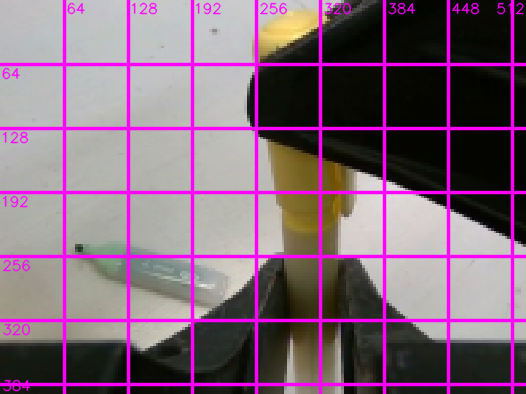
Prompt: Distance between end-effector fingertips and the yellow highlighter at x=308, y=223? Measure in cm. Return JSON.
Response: {"answer_cm": 4.5}

